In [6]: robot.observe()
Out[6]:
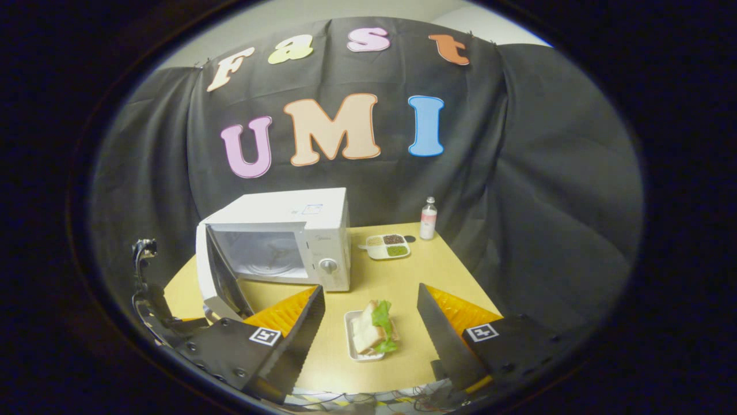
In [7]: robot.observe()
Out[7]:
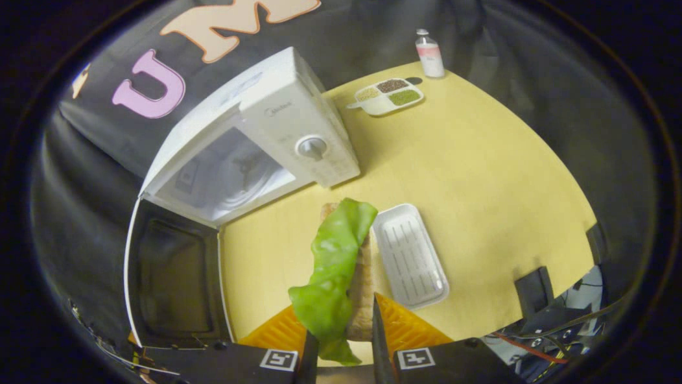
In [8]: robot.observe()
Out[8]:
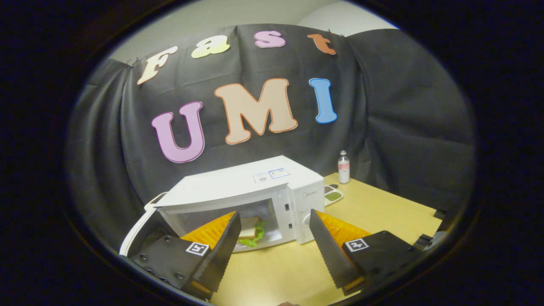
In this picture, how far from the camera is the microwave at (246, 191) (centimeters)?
28.0 centimetres
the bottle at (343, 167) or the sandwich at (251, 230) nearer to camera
the sandwich
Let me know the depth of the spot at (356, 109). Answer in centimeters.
74.4 centimetres
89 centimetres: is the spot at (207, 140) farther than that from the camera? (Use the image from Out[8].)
no
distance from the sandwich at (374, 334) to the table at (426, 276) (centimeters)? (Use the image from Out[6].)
33.0 centimetres
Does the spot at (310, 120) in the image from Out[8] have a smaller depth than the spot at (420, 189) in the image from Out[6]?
yes
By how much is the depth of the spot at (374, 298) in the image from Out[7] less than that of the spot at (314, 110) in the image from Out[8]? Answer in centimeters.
56.3 centimetres
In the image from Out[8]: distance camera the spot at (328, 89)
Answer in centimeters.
66.2 centimetres
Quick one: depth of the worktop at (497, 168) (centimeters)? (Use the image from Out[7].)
29.6 centimetres
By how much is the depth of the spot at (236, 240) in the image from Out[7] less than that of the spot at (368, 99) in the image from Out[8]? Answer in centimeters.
25.6 centimetres
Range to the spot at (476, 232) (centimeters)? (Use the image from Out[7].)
26.6 centimetres
